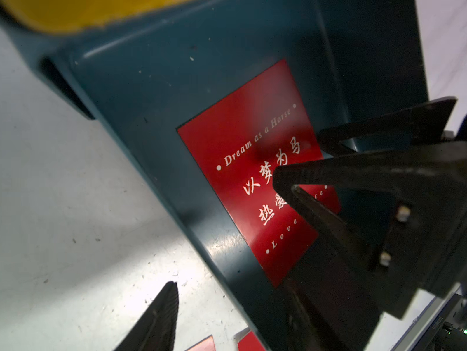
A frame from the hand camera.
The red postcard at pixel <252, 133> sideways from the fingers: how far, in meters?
0.019 m to the right
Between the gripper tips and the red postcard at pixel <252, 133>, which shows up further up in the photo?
the red postcard at pixel <252, 133>
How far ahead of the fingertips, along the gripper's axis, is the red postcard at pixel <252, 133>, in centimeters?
7.6 cm
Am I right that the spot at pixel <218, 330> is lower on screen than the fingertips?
yes
